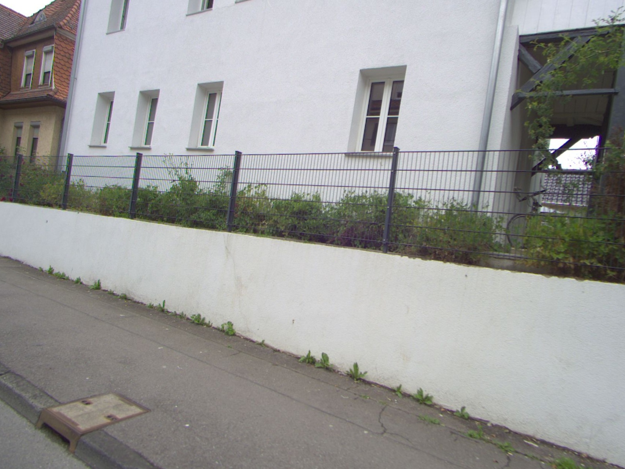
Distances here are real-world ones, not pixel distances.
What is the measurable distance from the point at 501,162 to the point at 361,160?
6.59ft

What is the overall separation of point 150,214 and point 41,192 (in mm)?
4232

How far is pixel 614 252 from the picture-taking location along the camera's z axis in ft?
10.5

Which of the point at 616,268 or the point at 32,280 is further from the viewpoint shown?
the point at 32,280

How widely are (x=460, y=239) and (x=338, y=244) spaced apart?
1890 millimetres

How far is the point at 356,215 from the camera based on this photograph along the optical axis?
5483 mm

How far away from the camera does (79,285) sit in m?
7.51

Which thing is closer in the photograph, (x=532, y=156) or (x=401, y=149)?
(x=532, y=156)

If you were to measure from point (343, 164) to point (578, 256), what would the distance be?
358cm

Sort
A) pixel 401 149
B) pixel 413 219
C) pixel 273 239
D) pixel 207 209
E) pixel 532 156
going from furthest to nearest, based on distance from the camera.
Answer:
pixel 207 209, pixel 273 239, pixel 413 219, pixel 401 149, pixel 532 156

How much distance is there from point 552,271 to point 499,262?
0.55m

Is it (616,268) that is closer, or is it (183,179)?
(616,268)

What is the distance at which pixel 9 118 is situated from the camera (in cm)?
1720

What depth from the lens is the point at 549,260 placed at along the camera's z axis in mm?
3550

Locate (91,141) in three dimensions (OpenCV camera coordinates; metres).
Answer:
(-5.74, -2.33, 10.52)

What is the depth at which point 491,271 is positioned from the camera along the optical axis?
141 inches

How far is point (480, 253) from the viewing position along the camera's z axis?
13.4 ft

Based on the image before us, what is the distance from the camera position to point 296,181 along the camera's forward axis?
21.7 ft

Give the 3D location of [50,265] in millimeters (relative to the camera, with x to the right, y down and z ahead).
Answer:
(-5407, 628, 8318)

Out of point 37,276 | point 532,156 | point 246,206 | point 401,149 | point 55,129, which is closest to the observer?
point 532,156

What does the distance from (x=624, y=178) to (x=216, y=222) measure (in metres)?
5.61

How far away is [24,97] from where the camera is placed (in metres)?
15.8

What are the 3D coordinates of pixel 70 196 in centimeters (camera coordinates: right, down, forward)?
(-610, -92, 1020)
